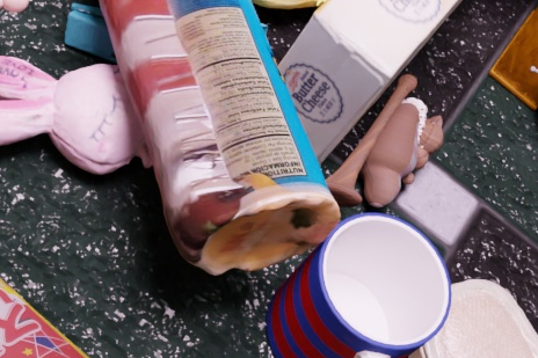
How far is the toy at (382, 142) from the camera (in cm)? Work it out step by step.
Endpoints: (416, 79), (333, 195)
Real size: about 8.7 cm
Size in the image = sqrt((416 - 333)^2 + (195 - 79)^2) = 143 px
Focal length: about 1060 px
Distance = focal length * real size / size in the image = 1060 * 8.7 / 143 = 64.5 cm
